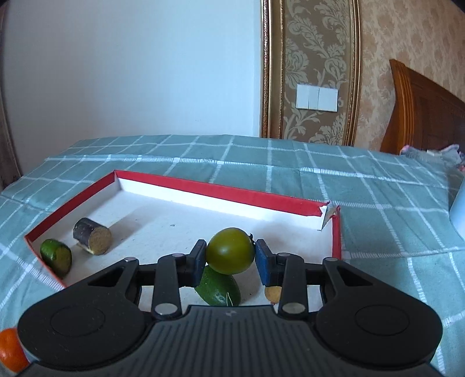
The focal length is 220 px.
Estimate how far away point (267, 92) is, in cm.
65.2
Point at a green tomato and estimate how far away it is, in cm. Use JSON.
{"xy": [230, 250], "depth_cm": 12.5}
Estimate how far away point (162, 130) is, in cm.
77.6
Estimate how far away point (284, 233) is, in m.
0.229
